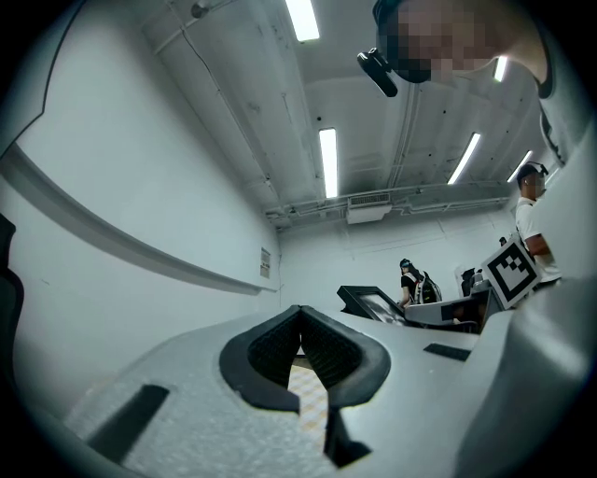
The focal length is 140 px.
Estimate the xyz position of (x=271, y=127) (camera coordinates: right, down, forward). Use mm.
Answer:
(-385, -1569, 1695)

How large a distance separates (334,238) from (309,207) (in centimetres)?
96.3

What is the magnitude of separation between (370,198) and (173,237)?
126.32 inches

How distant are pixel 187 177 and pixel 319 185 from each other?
6.750 feet

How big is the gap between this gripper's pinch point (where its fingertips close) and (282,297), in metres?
3.235

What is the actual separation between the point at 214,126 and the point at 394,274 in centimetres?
416.3

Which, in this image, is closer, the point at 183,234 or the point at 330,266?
the point at 183,234

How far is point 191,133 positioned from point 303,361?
158.79 inches

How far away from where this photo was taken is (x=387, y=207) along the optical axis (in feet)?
8.970

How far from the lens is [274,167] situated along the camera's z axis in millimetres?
2311

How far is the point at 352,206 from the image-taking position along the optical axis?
9.169 feet

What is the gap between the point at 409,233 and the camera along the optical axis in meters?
2.967

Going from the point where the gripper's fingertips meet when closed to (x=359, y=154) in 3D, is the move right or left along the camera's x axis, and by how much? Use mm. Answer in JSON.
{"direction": "right", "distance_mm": 1107}

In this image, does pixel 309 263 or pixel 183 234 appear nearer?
pixel 183 234

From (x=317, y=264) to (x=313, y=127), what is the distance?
2.694m

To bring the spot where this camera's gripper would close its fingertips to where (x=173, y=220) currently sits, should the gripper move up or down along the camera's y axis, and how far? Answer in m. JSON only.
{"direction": "up", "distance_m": 0.198}

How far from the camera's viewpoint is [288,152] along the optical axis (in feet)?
6.850

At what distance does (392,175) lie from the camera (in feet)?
8.292

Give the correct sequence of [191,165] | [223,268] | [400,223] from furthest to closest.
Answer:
[400,223] > [223,268] > [191,165]

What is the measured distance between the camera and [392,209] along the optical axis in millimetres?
2897

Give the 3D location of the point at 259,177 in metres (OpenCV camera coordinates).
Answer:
(-0.668, -1.016, 2.258)

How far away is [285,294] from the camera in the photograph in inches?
120.00

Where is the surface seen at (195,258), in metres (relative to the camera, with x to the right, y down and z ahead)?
(-1.015, 0.207, 1.194)

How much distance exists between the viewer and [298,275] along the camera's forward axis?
3.177 m

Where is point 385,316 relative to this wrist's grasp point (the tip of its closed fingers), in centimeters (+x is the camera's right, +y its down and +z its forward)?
(11.6, 6.1, 5.6)

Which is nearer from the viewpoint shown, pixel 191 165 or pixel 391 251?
pixel 191 165

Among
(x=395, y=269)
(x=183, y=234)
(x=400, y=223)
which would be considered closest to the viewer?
(x=183, y=234)
